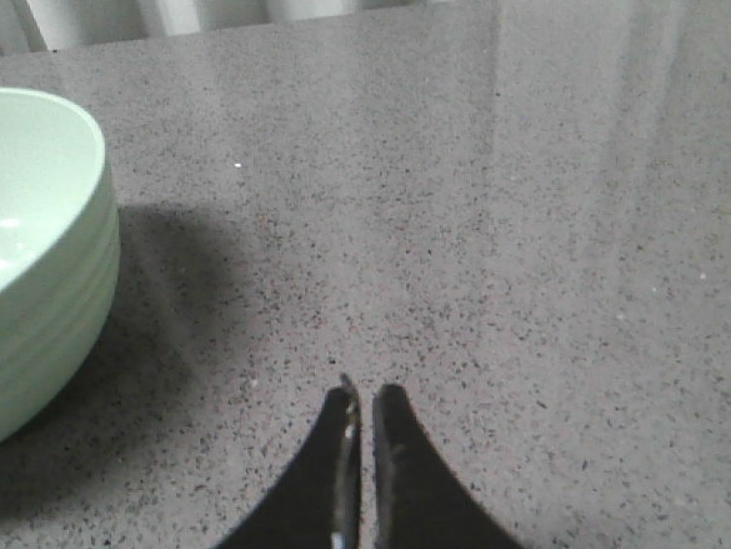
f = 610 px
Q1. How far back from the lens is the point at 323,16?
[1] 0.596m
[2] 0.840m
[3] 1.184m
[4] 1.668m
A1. [1] 0.596m

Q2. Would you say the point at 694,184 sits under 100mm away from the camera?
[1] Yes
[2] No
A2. [2] No

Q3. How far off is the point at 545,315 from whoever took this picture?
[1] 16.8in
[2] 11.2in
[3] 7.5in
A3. [2] 11.2in

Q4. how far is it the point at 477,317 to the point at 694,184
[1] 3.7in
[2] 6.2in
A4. [2] 6.2in

